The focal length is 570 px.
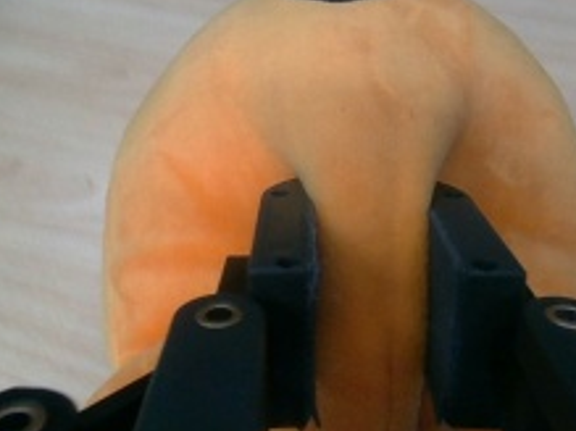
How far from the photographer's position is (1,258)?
24.3cm

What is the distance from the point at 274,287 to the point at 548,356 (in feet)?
0.112

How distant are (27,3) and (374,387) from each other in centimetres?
31.8

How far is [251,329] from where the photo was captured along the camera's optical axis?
0.070 m

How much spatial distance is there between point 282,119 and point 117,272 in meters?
0.048

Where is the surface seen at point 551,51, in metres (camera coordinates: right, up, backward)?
(0.117, 0.073, -0.248)

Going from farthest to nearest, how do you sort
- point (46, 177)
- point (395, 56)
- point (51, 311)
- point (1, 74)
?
1. point (1, 74)
2. point (46, 177)
3. point (51, 311)
4. point (395, 56)

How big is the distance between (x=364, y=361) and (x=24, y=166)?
22.3cm

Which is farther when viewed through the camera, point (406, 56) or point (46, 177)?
point (46, 177)

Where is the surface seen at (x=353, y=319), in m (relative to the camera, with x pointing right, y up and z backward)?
(0.011, -0.017, -0.092)

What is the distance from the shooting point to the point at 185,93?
0.118 m

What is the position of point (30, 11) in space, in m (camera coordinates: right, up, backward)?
(-0.144, 0.114, -0.319)

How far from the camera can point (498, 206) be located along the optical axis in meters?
0.117

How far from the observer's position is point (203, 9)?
0.974ft

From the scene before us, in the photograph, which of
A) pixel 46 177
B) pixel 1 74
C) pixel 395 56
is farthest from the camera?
pixel 1 74

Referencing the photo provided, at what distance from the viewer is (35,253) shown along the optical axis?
24.1 cm

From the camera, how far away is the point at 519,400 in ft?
0.245

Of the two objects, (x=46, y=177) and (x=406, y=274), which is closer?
(x=406, y=274)

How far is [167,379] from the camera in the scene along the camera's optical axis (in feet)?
0.203

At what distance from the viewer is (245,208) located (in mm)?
110

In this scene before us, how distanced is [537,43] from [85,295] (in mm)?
222

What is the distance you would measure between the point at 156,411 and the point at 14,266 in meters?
0.208

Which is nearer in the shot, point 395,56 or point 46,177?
point 395,56
